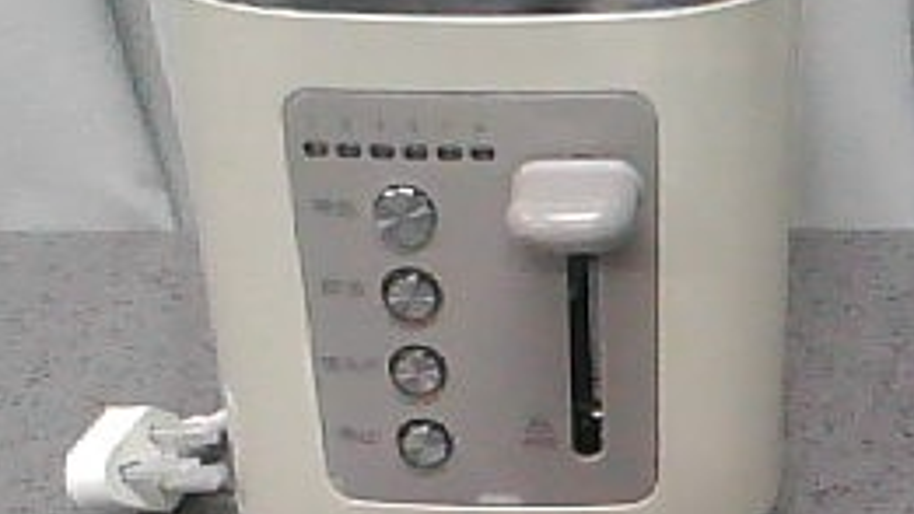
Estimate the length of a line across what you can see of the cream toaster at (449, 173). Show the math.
Physical size: about 14.1 cm
Opposite edges: (190, 173), (793, 173)
Size in pixels = 793 - 190 = 603 px
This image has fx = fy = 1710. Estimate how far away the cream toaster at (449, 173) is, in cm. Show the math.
Distance = focal length * physical size / size in pixels = 1710 * 14.1 / 603 = 40.0 cm
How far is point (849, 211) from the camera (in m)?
0.676
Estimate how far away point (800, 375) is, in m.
0.576
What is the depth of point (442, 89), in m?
0.373
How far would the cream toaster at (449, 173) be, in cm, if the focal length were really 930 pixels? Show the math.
Distance = focal length * physical size / size in pixels = 930 * 14.1 / 603 = 21.7 cm
